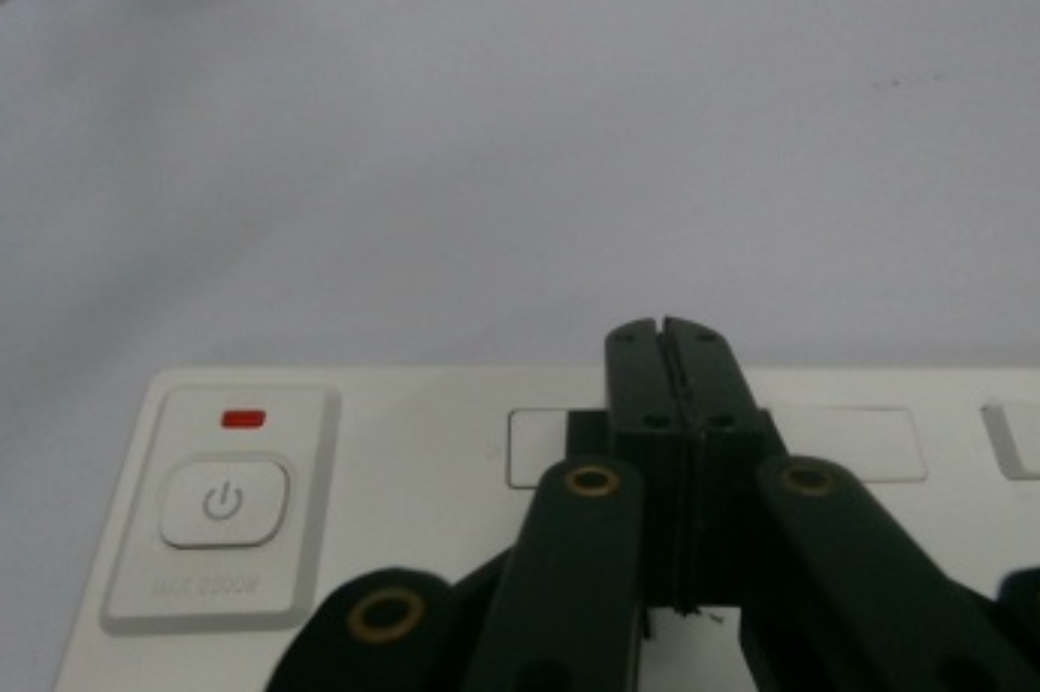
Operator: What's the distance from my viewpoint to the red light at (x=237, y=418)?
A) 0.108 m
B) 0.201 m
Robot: A) 0.108 m
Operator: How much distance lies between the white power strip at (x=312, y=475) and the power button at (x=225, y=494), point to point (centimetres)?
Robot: 1.3 cm.
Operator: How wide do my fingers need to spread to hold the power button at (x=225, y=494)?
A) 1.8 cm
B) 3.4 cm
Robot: A) 1.8 cm
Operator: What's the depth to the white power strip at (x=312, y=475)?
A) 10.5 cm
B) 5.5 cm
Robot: A) 10.5 cm
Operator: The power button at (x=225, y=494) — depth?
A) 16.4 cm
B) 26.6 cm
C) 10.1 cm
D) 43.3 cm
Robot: C) 10.1 cm
